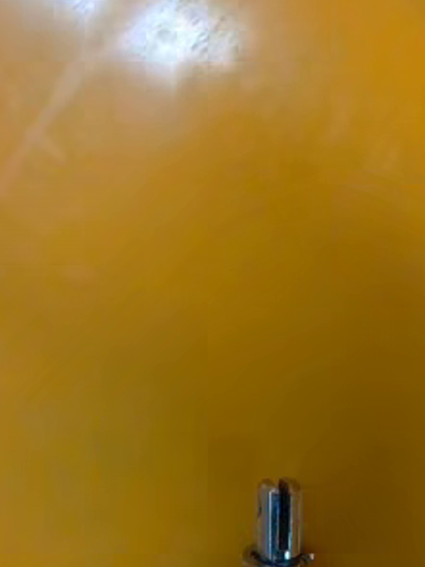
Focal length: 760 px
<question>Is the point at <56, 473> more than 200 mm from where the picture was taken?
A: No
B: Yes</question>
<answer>A</answer>
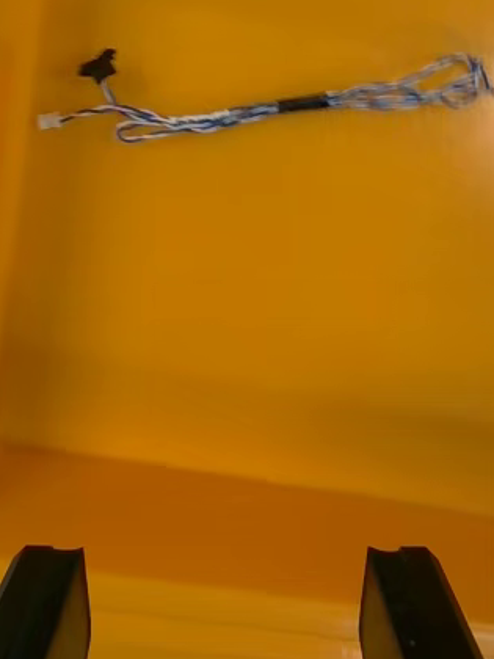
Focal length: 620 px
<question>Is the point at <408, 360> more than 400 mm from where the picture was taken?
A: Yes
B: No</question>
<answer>B</answer>
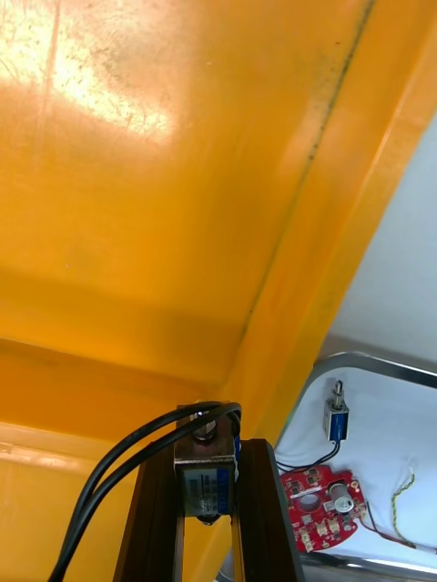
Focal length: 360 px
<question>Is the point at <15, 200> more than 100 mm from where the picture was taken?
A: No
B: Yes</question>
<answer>B</answer>
